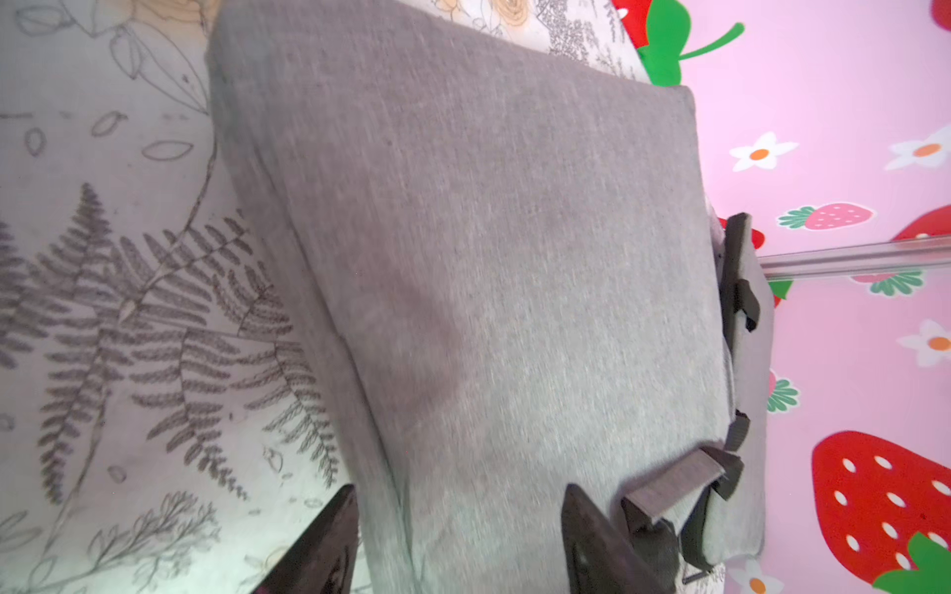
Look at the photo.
> What's the approach distance from the fingertips to the fabric @ [457, 174]?
a) 4 centimetres
b) 8 centimetres
c) 15 centimetres
d) 32 centimetres
b
> To get the tool pointing straight at the fabric @ [457, 174], which way do I go and by how much?
a) 0 centimetres left and 7 centimetres down
b) 0 centimetres left and 7 centimetres up
b
